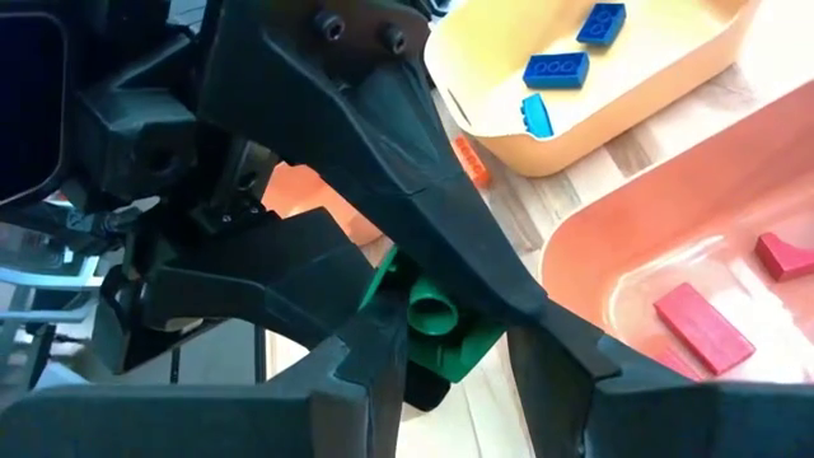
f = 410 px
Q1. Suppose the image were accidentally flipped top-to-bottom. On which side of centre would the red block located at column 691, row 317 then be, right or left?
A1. right

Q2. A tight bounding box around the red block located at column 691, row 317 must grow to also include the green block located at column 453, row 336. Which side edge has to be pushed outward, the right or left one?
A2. left

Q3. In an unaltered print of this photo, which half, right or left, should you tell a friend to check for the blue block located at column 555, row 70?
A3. right

